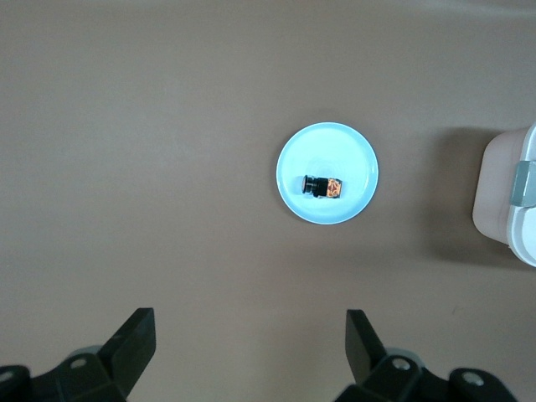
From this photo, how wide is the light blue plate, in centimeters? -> around 18.6 centimetres
